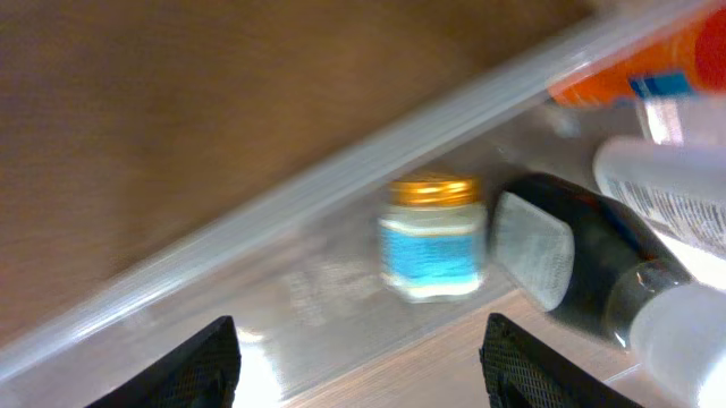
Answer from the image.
<question>From the camera's perspective, should a hand pushing the white bottle located at (x=666, y=179) sideways away from the gripper start on its left or right side?</question>
<answer>left</answer>
<question>If the camera panned right, would the white bottle located at (x=666, y=179)'s distance from the centre of the view grow?</question>
<answer>no</answer>
